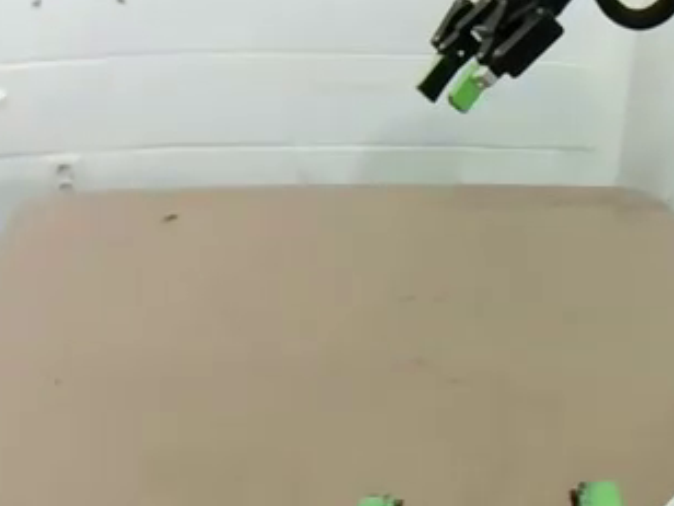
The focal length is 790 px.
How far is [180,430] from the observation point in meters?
0.392

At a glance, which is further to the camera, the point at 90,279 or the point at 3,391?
the point at 90,279

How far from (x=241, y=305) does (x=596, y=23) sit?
1.313 m

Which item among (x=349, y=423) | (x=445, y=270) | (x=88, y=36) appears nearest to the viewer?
(x=349, y=423)

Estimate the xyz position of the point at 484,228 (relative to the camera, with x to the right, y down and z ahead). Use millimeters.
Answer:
(117, -20, 626)

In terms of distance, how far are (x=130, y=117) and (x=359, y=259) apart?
1.159 metres

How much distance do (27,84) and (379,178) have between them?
0.776 metres

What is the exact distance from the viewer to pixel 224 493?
13.76 inches

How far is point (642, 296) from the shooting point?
20.77 inches

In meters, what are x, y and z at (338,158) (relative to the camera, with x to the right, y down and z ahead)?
(0.000, -0.198, 1.663)

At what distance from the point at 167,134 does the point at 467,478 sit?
1.373 m

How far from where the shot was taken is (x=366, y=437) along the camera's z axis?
38.8 cm

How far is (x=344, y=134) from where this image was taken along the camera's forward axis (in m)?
1.641

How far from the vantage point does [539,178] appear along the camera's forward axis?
5.535 ft

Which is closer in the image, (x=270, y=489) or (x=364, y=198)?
(x=270, y=489)

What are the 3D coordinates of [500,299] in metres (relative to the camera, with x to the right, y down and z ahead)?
(0.109, 0.030, 0.523)

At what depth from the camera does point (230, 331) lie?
0.481 meters

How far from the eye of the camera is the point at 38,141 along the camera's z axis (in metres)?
1.605

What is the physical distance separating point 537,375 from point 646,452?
0.084m

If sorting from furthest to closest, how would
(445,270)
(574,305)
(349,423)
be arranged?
(445,270)
(574,305)
(349,423)

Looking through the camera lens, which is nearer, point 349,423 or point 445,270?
point 349,423

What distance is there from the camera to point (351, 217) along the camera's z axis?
2.108 ft

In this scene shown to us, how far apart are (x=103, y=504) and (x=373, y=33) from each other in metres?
1.353
